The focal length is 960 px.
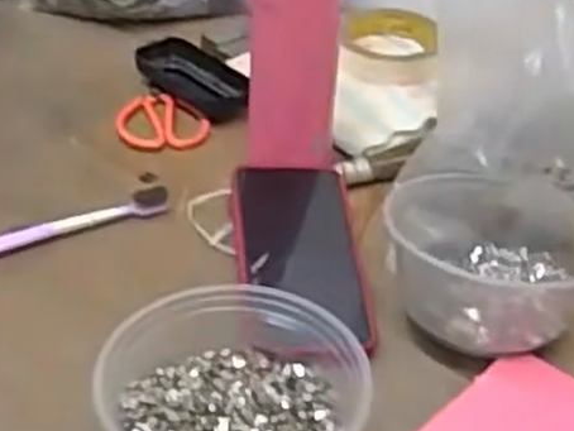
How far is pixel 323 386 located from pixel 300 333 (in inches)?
1.29

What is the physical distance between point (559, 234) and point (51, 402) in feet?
1.073

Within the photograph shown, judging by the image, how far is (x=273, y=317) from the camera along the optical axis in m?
0.495

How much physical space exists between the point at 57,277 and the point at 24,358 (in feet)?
0.228

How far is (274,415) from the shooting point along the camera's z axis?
0.477m

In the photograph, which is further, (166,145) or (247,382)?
(166,145)

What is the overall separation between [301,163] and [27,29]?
1.060 ft

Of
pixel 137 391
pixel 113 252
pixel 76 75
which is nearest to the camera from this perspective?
pixel 137 391

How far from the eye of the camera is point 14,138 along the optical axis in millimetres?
730

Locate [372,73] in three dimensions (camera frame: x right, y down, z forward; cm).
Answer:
(7.1, -11.8, 80.6)

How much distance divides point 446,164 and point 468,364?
137 millimetres

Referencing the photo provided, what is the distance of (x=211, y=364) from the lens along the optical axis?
20.44 inches

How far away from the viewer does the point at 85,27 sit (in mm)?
865

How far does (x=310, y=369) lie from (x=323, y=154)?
22.4 cm

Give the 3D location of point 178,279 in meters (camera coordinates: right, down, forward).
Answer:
(-0.068, 0.041, 0.601)

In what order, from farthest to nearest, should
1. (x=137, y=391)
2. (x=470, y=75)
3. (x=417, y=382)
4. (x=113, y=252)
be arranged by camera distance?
(x=470, y=75), (x=113, y=252), (x=417, y=382), (x=137, y=391)

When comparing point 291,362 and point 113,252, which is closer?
point 291,362

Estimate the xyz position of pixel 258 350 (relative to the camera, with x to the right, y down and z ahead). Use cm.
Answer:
(-1.6, 7.6, 53.4)

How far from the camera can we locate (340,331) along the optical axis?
1.617 ft

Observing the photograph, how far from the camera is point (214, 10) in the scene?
900mm

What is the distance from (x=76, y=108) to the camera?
765mm

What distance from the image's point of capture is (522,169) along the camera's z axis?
0.586 metres
